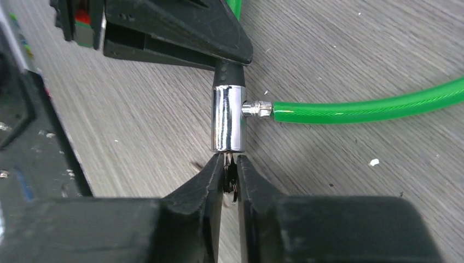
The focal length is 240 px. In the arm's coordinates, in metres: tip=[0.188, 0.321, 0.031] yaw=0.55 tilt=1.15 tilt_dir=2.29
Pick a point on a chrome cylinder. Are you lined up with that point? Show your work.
Chrome cylinder: pixel (229, 94)
Where the gripper would land if it went straight down: (228, 159)
Error right in the picture ≈ 0.008 m
Error up in the picture ≈ 0.035 m
Picture right, in the arm's axes = (cos(yaw), sin(yaw)) = (cos(0.55), sin(0.55)) = (0.853, 0.523)
Picture up, in the arm's axes = (-sin(yaw), cos(yaw)) = (-0.523, 0.853)
Move = error right * picture right + error up * picture up = 0.008 * (0.853, 0.523) + 0.035 * (-0.523, 0.853) = (-0.011, 0.034) m
Goal = tip + move = (0.188, 0.321) + (-0.011, 0.034) = (0.177, 0.355) m
Distance to move = sqrt((-0.011)^2 + 0.034^2) = 0.036 m
Lined up (within 0.02 m)? 0.036 >= 0.02, so no
